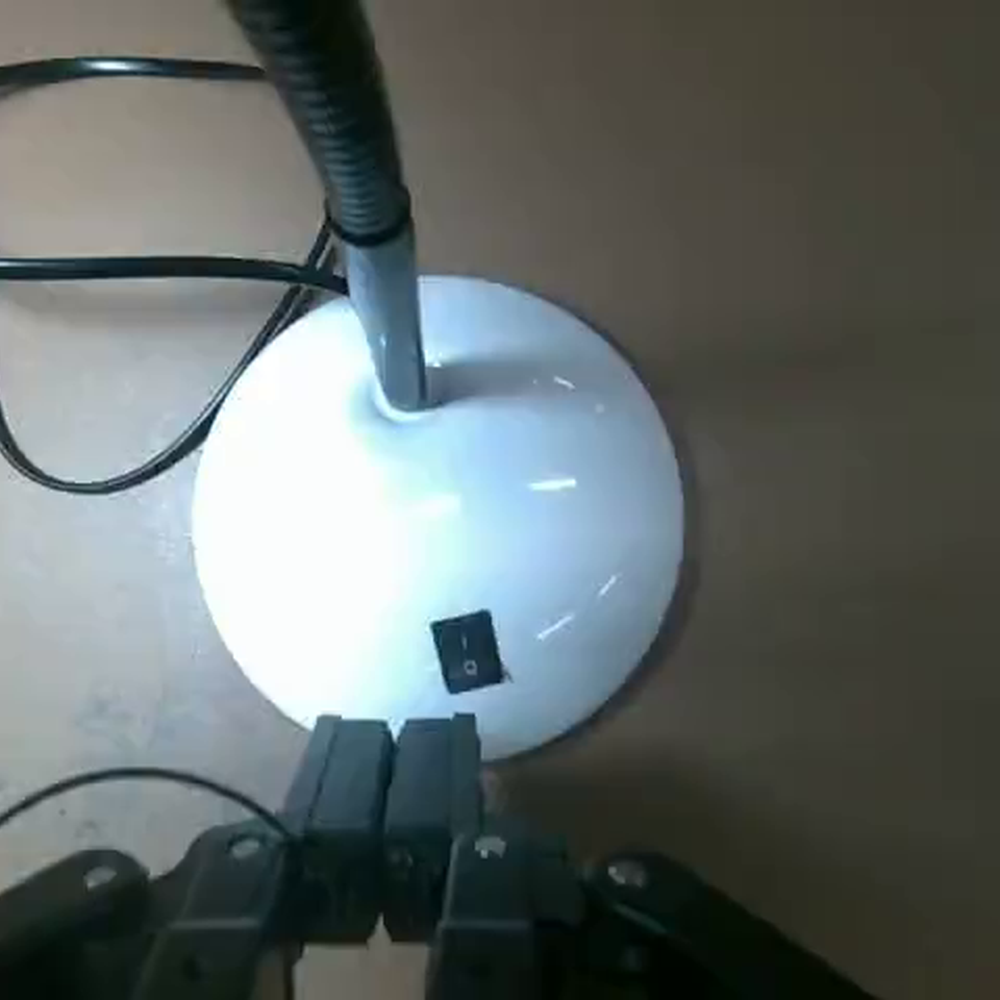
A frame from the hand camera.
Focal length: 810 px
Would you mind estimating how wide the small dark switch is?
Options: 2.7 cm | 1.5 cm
1.5 cm
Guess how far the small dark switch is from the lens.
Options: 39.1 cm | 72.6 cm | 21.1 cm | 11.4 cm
21.1 cm
